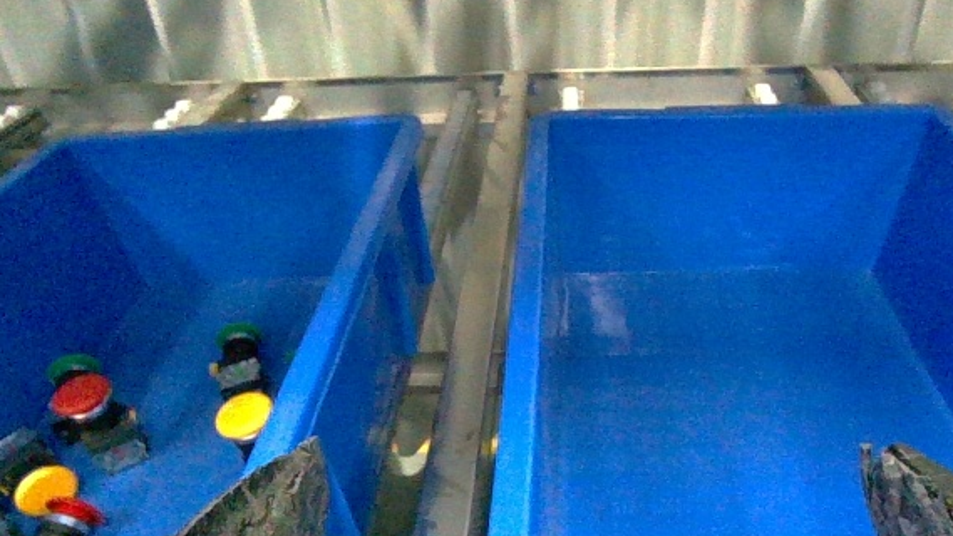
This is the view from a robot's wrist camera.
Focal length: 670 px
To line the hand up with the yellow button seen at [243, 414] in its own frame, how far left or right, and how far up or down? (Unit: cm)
Left 22.0 cm; down 22.9 cm
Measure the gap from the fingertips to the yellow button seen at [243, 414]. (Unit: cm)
Approximately 43.8 cm
